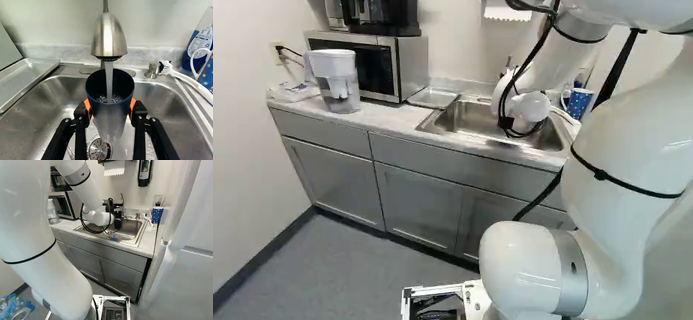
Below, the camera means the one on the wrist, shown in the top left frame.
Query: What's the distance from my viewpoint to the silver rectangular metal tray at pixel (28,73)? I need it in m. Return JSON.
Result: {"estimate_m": 0.407}
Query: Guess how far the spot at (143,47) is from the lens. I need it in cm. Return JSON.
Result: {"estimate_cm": 36.0}
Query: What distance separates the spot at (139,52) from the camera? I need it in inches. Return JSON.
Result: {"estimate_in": 14.6}
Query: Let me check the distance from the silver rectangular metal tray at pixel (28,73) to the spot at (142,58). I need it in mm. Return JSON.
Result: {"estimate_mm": 584}
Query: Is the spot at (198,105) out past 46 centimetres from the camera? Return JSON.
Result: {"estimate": false}
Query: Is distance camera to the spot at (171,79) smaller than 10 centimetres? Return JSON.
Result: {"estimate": false}
